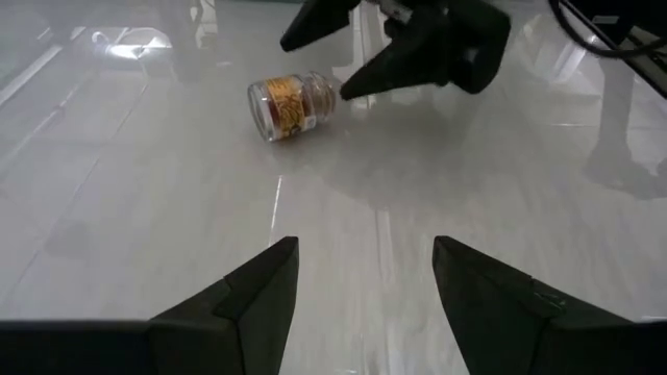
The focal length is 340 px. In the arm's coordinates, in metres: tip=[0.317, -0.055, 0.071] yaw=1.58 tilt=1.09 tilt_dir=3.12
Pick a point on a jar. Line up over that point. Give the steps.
Jar: at (291, 106)
Spot straight below the gripper: (346, 335)
Error right in the image ≈ -0.039 m
Error up in the image ≈ 0.137 m
Image right, in the arm's axes = (cos(yaw), sin(yaw)) = (cos(1.58), sin(1.58)) = (-0.009, 1.000)
Image up, in the arm's axes = (-sin(yaw), cos(yaw)) = (-1.000, -0.009)
Move = error right × image right + error up × image up = -0.039 × (-0.009, 1.000) + 0.137 × (-1.000, -0.009) = (-0.137, -0.040) m
Target = tip + move = (0.317, -0.055) + (-0.137, -0.040) = (0.180, -0.095) m
Length of the move = √((-0.137)² + (-0.040)²) = 0.143 m
Lined up to begin with (within 0.02 m)? 0.143 ≥ 0.02, so no
